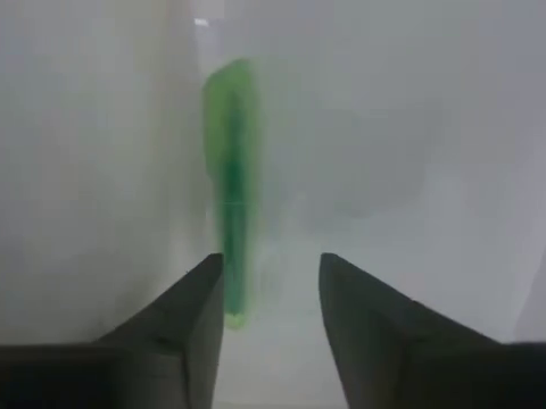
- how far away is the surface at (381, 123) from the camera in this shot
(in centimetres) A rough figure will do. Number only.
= 11
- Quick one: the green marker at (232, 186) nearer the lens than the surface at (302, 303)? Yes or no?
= Yes.
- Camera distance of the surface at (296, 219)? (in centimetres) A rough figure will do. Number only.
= 12
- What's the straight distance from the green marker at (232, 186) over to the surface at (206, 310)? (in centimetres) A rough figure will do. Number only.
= 5
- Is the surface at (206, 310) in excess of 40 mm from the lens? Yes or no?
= Yes.
